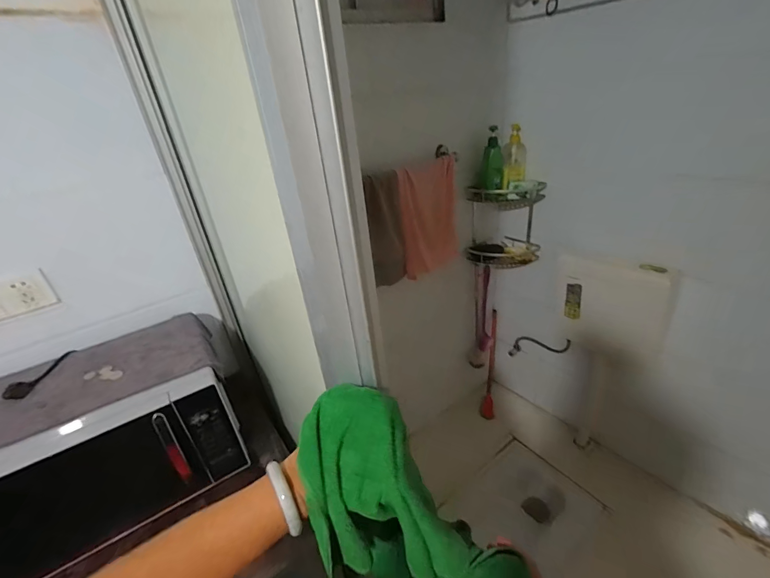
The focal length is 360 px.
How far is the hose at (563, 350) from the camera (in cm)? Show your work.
Opposite edges: (511, 347), (571, 343)
Actual size ≈ 27.9 cm
Apparent size = √((571 − 511)² + (347 − 343)²) = 60 px
Distance = focal length × actual size / apparent size = 360 × 27.9 / 60 = 167.4 cm
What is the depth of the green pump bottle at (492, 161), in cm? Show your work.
Opposite edges: (495, 125), (489, 190)
Actual size ≈ 24.4 cm
Apparent size = √((495 − 489)² + (190 − 125)²) = 65 px
Distance = focal length × actual size / apparent size = 360 × 24.4 / 65 = 135.1 cm
